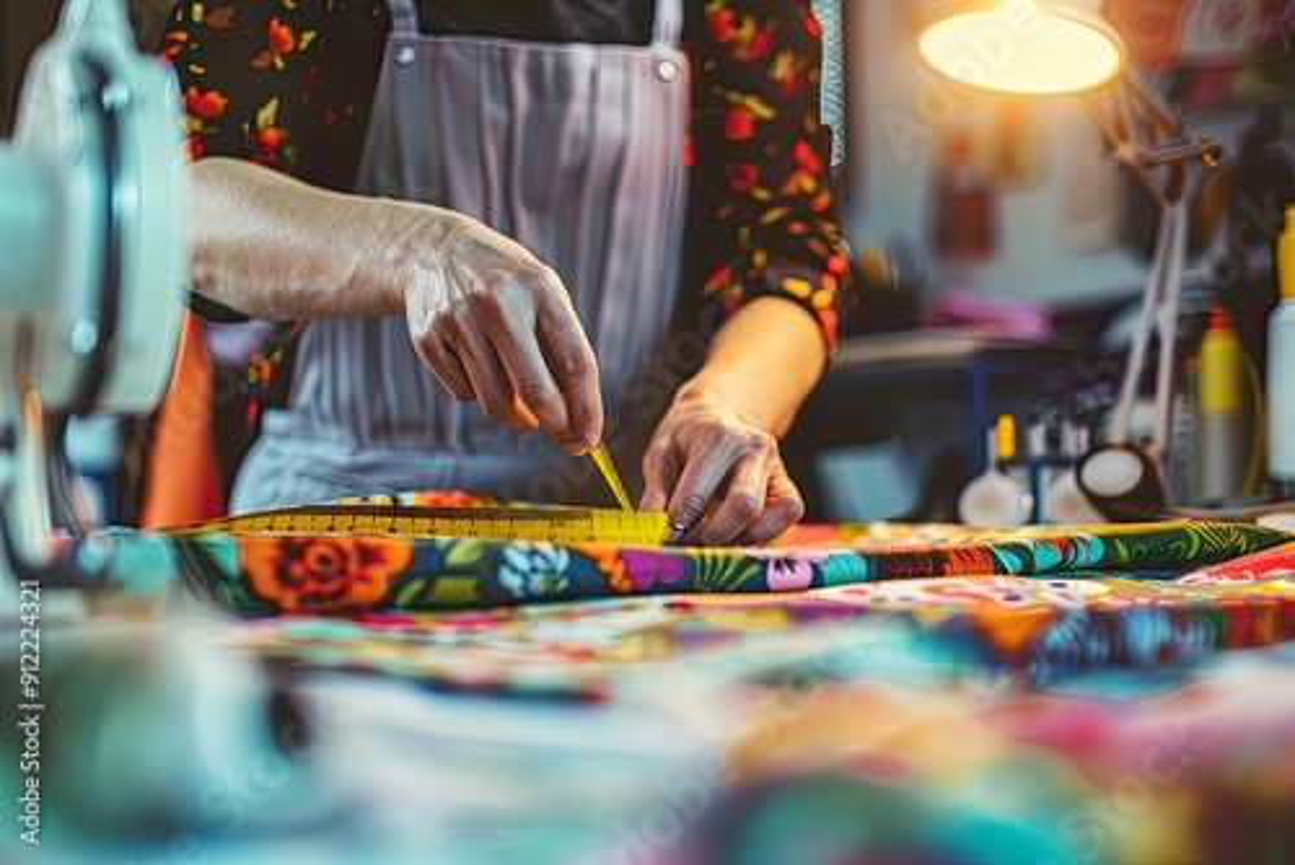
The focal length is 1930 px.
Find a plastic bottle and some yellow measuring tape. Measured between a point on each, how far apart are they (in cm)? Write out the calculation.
Plastic bottle: at (1221, 413), depth ≈ 150.5 cm
Yellow measuring tape: at (446, 521), depth ≈ 119.5 cm
Offset in the image plane ≈ 57.7 cm
Depth offset = 150.5 - 119.5 = 31.0 cm
Distance = sqrt(offset in the image plane^2 + depth offset^2) = sqrt(57.7^2 + 31.0^2) = 65.5 cm
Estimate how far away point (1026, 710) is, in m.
0.861
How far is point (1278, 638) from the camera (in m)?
0.945
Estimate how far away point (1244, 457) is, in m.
1.492
